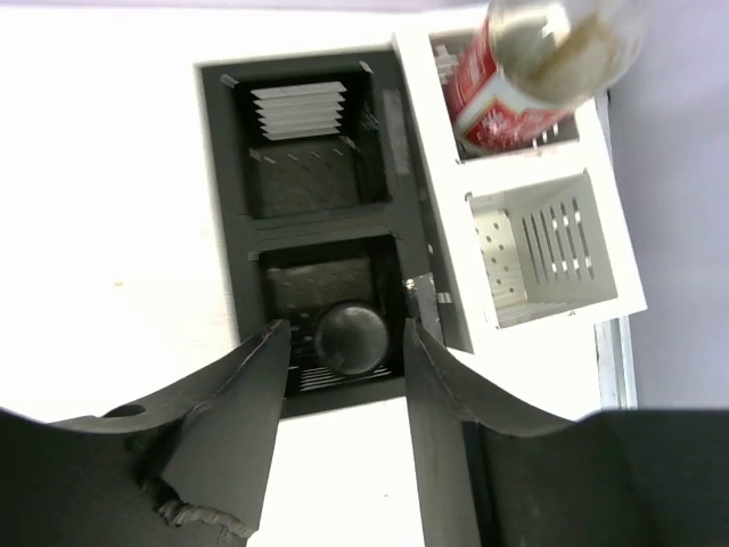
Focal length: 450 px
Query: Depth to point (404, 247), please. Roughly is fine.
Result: Its depth is about 9 in.
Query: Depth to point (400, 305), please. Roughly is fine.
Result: Its depth is about 10 in.
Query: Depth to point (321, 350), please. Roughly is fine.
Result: Its depth is about 9 in.
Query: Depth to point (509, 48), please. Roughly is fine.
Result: Its depth is about 8 in.
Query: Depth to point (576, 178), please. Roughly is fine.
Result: Its depth is about 10 in.
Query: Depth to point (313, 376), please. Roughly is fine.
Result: Its depth is about 10 in.
